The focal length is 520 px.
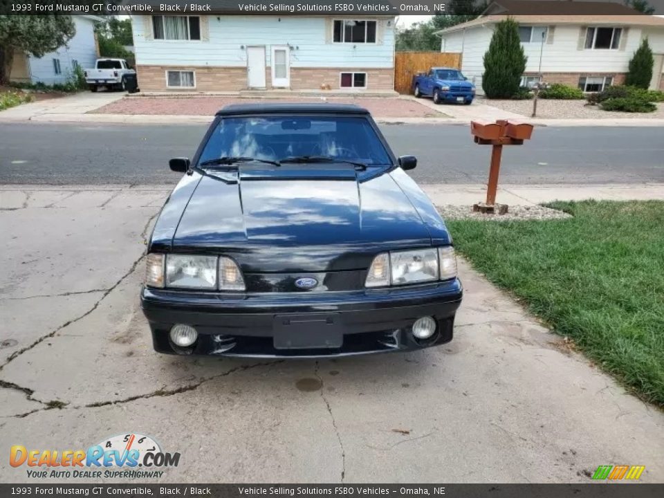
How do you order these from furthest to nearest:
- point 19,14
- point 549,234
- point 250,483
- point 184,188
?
1. point 19,14
2. point 549,234
3. point 184,188
4. point 250,483

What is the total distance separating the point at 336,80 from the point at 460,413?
2605cm

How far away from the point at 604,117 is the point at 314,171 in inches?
825

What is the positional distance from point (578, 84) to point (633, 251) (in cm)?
2817

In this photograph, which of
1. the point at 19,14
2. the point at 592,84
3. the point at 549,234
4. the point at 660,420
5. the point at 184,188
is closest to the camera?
the point at 660,420

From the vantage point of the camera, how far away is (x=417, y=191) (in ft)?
11.5

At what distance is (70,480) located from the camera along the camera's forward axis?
234 centimetres

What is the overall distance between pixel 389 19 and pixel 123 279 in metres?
25.0

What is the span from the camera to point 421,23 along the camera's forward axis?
7106cm

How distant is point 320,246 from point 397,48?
231 ft

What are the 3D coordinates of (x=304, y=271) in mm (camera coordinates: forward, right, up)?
(2637, -139, -114)

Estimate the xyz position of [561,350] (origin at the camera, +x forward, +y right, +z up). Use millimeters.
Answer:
(3496, 1544, -682)

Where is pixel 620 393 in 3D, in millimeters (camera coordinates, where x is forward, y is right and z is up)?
(3006, 1672, -839)

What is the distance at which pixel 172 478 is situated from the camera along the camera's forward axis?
234cm

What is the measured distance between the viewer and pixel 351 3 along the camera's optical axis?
26.3m

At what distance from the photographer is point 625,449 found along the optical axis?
2557mm

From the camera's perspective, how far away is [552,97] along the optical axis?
26531 millimetres

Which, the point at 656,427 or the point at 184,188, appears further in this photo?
the point at 184,188

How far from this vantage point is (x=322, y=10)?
25.6 metres

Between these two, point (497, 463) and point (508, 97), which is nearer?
point (497, 463)

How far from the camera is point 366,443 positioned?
2590 mm

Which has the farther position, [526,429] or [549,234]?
[549,234]

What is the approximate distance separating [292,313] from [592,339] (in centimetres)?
217
